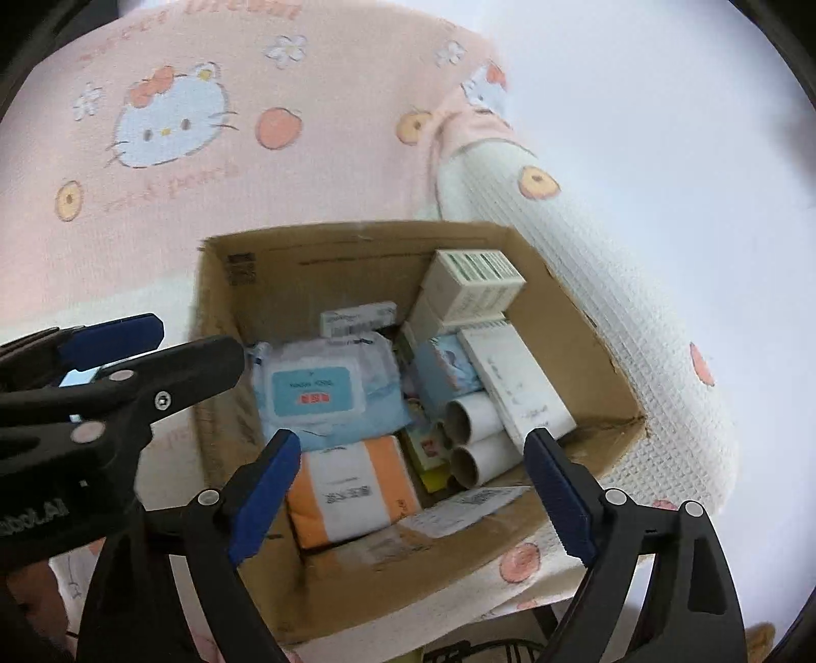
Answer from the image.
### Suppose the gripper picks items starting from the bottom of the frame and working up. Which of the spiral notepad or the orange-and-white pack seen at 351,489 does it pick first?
The orange-and-white pack.

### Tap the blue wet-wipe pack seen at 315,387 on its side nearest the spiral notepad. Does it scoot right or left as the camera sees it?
Left.

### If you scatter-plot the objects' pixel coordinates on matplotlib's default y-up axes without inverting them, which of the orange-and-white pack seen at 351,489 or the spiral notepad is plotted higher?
The orange-and-white pack.

